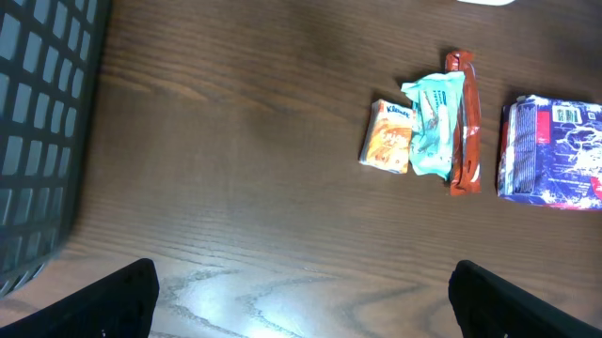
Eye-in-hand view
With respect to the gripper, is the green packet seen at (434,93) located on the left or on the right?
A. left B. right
B

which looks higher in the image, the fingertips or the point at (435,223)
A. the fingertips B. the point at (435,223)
B

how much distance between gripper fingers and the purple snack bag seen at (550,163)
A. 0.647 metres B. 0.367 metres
B

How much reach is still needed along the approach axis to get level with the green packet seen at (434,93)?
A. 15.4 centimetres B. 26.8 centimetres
B

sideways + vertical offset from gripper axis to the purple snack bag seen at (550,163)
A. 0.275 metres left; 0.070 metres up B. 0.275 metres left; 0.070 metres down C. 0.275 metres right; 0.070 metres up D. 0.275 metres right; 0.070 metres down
D

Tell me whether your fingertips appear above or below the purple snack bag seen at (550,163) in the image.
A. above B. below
B

